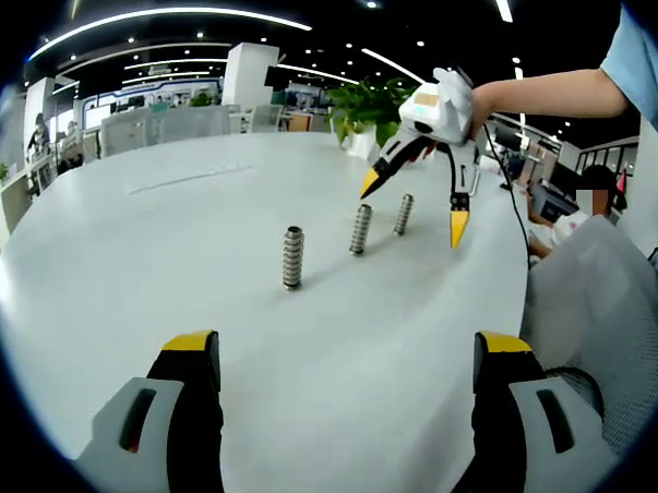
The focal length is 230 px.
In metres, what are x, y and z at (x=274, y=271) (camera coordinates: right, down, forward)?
(-0.052, 0.024, 0.217)

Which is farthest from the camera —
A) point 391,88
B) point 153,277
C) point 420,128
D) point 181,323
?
point 391,88

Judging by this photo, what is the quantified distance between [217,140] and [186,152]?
23.8cm

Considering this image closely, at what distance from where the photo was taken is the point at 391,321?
182mm

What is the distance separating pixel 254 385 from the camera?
4.79 inches

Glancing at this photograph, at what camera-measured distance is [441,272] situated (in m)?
0.249

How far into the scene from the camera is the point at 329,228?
301 millimetres

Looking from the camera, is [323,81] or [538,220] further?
[323,81]

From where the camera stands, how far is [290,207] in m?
0.336

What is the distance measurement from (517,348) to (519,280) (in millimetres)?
260

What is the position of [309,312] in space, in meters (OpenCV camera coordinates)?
(-0.016, 0.053, 0.182)

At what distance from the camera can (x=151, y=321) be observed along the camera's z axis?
13.9cm

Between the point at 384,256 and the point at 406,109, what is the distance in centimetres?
16.7

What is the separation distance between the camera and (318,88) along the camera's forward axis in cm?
525.9

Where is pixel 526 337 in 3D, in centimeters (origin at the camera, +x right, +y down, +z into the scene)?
(22.9, 11.2, 18.1)

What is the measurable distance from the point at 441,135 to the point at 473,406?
0.839ft

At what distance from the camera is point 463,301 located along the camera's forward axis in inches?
8.19

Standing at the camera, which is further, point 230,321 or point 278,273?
point 278,273

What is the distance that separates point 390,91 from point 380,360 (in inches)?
27.46

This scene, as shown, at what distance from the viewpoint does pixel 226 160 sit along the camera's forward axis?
0.524m

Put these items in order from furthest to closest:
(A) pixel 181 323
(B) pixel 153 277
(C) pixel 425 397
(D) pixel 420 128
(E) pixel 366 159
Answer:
(E) pixel 366 159, (D) pixel 420 128, (B) pixel 153 277, (A) pixel 181 323, (C) pixel 425 397

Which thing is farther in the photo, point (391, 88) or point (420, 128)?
point (391, 88)

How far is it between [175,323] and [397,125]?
707 mm
